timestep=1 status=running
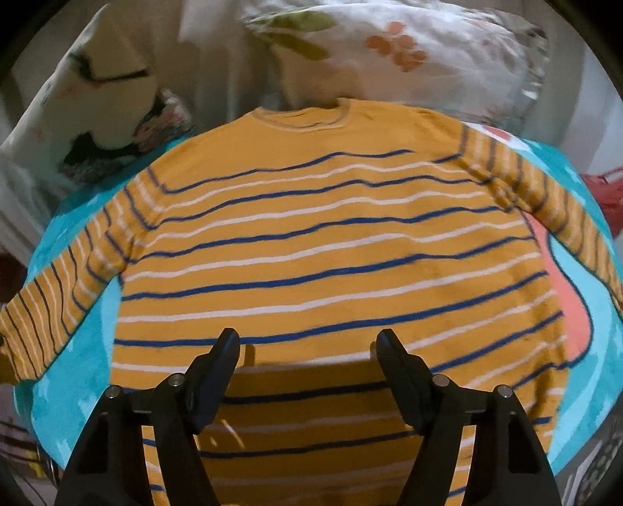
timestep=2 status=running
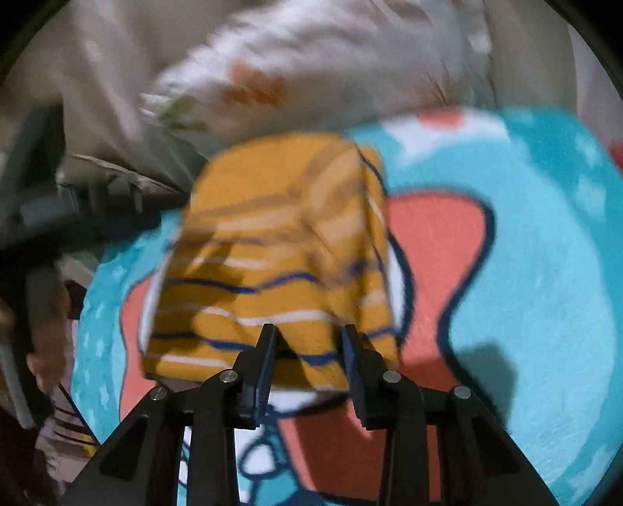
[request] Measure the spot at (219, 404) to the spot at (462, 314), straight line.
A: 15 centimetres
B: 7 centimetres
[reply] A
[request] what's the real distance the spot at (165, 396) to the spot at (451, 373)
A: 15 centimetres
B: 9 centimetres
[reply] A
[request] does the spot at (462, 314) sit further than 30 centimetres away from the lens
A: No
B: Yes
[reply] A
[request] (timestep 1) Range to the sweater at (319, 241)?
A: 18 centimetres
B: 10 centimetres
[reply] A
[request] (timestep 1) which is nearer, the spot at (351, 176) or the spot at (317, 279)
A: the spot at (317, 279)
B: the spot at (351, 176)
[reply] A
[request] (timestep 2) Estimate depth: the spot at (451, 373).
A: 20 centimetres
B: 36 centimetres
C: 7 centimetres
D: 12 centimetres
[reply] D
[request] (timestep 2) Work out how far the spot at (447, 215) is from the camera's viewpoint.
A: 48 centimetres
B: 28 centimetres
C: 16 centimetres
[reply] C
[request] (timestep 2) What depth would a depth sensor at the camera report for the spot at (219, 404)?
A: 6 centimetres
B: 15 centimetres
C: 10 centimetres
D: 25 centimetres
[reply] A
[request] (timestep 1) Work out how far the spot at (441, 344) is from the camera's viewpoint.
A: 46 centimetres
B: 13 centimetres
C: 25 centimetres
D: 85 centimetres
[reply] B
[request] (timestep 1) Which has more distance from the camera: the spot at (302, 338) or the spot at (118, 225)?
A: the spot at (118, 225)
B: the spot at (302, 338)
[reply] A
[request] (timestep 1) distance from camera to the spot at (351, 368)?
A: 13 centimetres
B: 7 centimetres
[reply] A
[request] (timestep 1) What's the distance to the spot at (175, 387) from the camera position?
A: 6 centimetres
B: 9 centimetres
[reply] A
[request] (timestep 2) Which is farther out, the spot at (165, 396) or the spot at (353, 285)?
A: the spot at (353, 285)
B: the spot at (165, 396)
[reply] A
